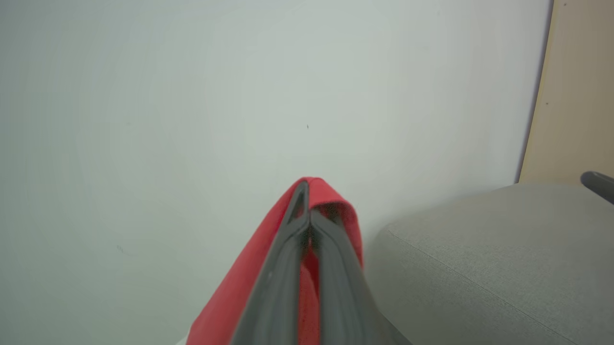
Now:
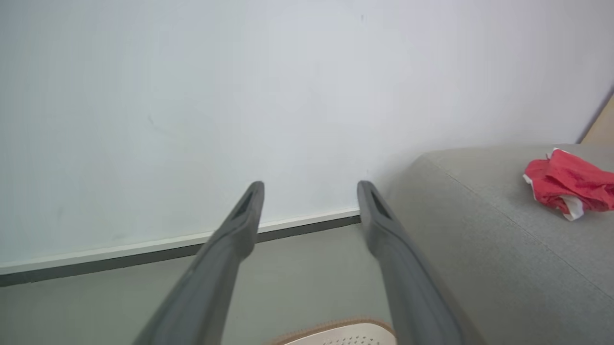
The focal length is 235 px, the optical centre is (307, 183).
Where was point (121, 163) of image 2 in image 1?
[83, 298]
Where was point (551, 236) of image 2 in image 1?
[498, 300]
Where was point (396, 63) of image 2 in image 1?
[337, 165]
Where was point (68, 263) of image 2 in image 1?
out of view
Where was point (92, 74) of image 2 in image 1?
[61, 219]
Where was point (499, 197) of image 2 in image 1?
[447, 269]
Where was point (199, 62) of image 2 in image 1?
[166, 193]
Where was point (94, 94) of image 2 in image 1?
[62, 236]
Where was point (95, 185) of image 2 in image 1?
[54, 326]
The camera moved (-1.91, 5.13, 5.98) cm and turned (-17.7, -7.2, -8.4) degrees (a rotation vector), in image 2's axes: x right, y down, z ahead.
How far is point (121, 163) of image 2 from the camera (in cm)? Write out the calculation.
Same point in image 1: (83, 298)
Lens distortion: too large to triangulate
Depth by eye: about 42.4 cm
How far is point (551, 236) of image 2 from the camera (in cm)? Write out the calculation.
Same point in image 1: (498, 300)
Lens distortion: too large to triangulate
Depth by eye: about 35.2 cm
